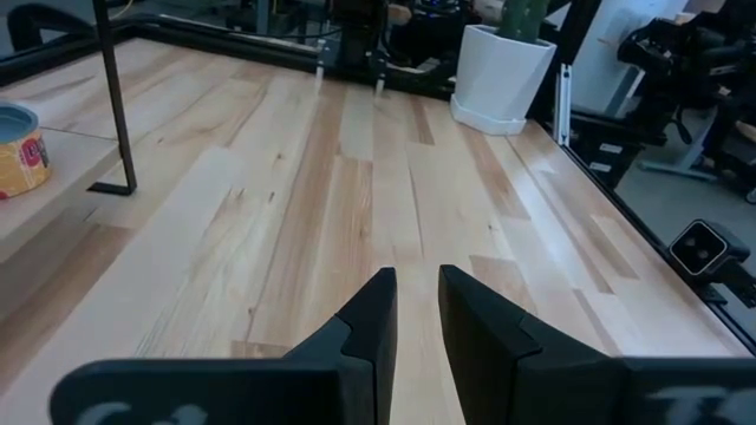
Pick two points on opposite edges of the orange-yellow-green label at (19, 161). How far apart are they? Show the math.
Actual size ≈ 3.0 cm
Edge pixels: (14, 141), (27, 190)
Apparent size = √((27 − 14)² + (190 − 141)²) = 51 px
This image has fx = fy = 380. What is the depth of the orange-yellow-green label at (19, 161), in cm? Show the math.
Depth = focal length × actual size / apparent size = 380 × 3.0 / 51 = 22.4 cm
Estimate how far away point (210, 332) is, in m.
0.232
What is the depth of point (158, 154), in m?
0.371
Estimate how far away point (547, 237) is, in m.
0.403
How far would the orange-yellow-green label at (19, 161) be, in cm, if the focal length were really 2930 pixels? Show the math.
Depth = focal length × actual size / apparent size = 2930 × 3.0 / 51 = 172.4 cm
